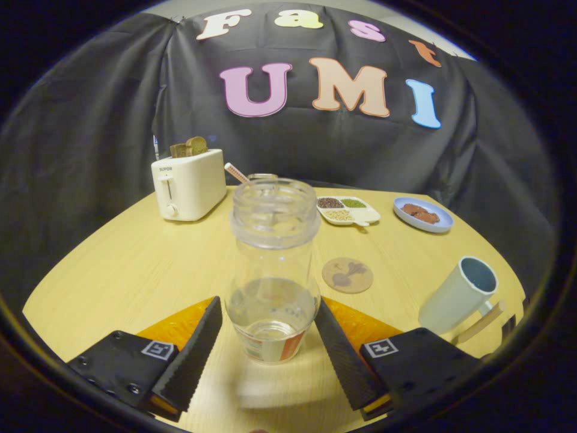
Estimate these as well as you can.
[request] Could you tell me how far apart pixel (250, 263) and pixel (185, 225) really are? Report lengths in mm. Reply in plain English.
[reply] The straight-line distance between pixel (250, 263) and pixel (185, 225) is 356 millimeters.
[request] How far into the scene is pixel (185, 225), counting from the camera? Report lengths in mm. Reply in plain English.
[reply] From where the picture was taken, pixel (185, 225) is about 385 millimeters away.
[request] Depth to pixel (283, 293), please. Report lengths in mm. Reply in plain English.
[reply] The distance between the camera and pixel (283, 293) comes out to 100 millimeters.
[request] pixel (432, 284) or pixel (286, 281) nearer to camera
Reply in plain English.
[reply] Of pixel (432, 284) and pixel (286, 281), the shallower in depth is pixel (286, 281).
[request] What depth does the camera see pixel (281, 79) at? Report lengths in mm. Reply in plain English.
[reply] The camera is separated from pixel (281, 79) by 579 millimeters.
[request] distance camera pixel (250, 263)
Report lengths in mm. Reply in plain English.
[reply] In this image, the depth of pixel (250, 263) is roughly 93 millimeters.
